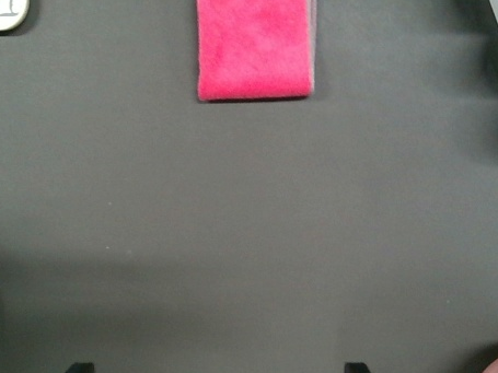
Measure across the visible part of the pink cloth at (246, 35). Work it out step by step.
True size ≈ 11.8 cm
Opposite edges: (200, 36), (314, 35)
Size in the image = √((314 - 200)² + (36 - 35)²) = 114 px
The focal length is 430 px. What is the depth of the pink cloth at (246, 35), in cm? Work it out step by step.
Depth = focal length · true size / size in the image = 430 · 11.8 / 114 = 44.5 cm
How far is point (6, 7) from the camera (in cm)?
44.7
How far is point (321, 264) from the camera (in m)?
0.50
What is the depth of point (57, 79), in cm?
46.4
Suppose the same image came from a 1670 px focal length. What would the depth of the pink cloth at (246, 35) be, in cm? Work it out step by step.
Depth = focal length · true size / size in the image = 1670 · 11.8 / 114 = 172.9 cm
